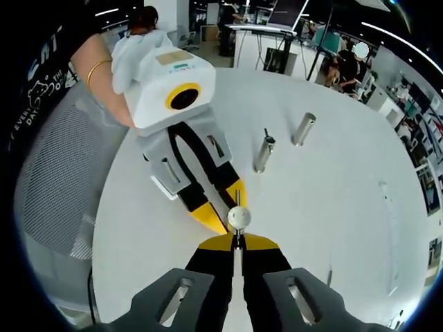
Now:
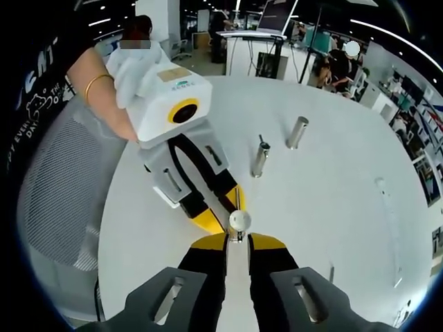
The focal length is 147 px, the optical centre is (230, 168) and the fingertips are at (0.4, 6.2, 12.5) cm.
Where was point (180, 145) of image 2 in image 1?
[181, 134]
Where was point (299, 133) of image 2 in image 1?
[305, 129]
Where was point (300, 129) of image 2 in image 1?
[306, 126]
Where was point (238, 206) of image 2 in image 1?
[238, 202]
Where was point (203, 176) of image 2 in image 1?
[204, 167]
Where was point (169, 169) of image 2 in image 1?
[168, 158]
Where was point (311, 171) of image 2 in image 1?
[316, 170]
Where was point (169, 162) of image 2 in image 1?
[168, 151]
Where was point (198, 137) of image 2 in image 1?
[200, 126]
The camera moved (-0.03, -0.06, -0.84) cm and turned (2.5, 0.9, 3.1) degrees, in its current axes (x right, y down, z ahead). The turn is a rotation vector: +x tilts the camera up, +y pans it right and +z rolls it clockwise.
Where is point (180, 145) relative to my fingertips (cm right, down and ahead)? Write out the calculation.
In image 1: (181, 134)
Lens distortion: small
With the camera's turn undone = (181, 134) rotated by (-2.5, -0.9, -3.1) degrees = (177, 143)
Shift in x = 177 − 180 = -3 px, too small to triangulate
Estimated depth ≈ 16.0 cm
Right of the camera ≈ -5.8 cm
Down from the camera ≈ -2.6 cm
Offset = (right, down, depth) − fingertips = (-5.8, -2.6, 16.0) − (0.4, 6.2, 12.5) = (-6.2, -8.8, 3.5) cm
Would closing now pinch that exact spot? no
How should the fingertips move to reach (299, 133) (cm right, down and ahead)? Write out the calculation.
In image 1: (305, 129)
Lens distortion: too large to triangulate
Estimated depth ≈ 22.5 cm
Right of the camera ≈ 11.6 cm
Down from the camera ≈ -6.0 cm
Offset = (right, down, depth) − fingertips = (11.6, -6.0, 22.5) − (0.4, 6.2, 12.5) = (11.2, -12.2, 10.0) cm
Would closing now pinch that exact spot? no
